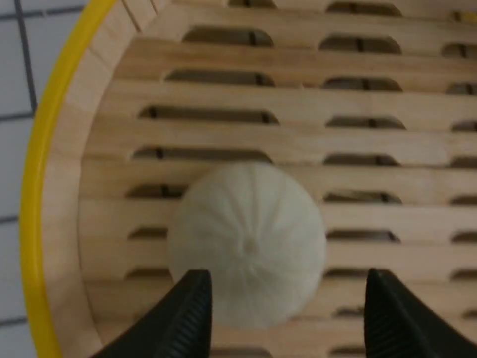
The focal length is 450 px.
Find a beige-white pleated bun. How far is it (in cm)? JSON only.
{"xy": [247, 246], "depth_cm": 13.6}
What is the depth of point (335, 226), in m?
0.176
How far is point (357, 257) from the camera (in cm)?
17.6
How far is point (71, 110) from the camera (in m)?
0.145
